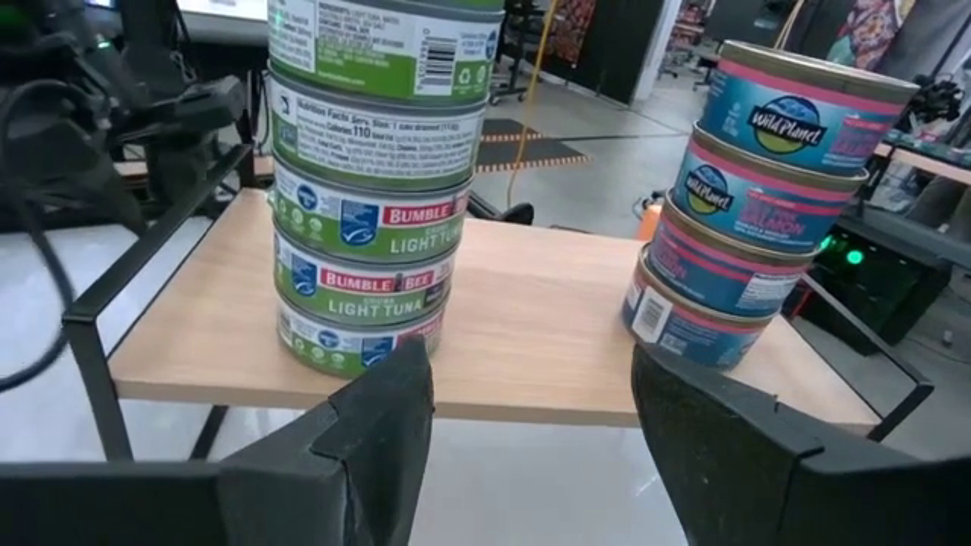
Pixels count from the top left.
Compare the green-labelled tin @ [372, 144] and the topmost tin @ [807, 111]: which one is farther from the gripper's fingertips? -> the topmost tin
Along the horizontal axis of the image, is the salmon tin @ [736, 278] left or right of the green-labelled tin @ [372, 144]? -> right
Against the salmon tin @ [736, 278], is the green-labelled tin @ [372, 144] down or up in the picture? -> up
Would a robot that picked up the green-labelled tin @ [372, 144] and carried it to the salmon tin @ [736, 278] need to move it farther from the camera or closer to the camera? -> farther
